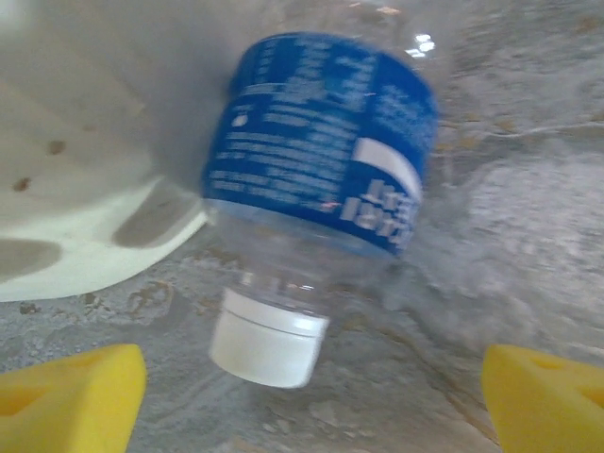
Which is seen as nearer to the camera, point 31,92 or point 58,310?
point 31,92

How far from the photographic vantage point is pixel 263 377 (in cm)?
9.6

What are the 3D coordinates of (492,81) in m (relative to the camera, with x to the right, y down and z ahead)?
(0.071, -0.056, 0.141)

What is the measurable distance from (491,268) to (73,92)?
0.428ft

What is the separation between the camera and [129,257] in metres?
0.137

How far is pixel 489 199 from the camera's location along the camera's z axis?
0.435 ft

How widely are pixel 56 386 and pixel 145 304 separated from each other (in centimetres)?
9.0

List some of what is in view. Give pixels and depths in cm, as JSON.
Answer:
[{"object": "blue-labelled bottle", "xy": [321, 170], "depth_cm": 8.3}]

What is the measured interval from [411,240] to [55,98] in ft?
0.371

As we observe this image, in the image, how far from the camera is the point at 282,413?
13.5cm

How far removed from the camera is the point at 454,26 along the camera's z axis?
148 millimetres

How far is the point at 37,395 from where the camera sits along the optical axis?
0.069 m

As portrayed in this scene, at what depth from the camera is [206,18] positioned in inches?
3.78

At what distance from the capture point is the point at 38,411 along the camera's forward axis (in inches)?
2.40

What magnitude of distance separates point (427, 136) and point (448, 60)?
0.068 meters

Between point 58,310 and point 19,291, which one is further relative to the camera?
point 58,310

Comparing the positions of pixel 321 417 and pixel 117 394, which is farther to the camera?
pixel 321 417

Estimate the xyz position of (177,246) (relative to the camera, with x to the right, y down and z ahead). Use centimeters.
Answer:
(-5.4, 0.8, 15.5)
